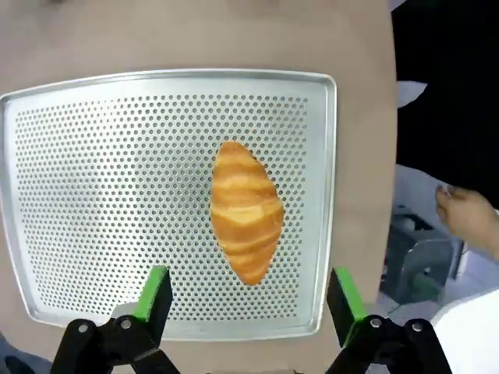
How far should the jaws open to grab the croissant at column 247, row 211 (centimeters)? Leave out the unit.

6.7

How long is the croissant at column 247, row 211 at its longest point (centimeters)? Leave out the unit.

13.2

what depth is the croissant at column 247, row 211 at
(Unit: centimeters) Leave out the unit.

24.5

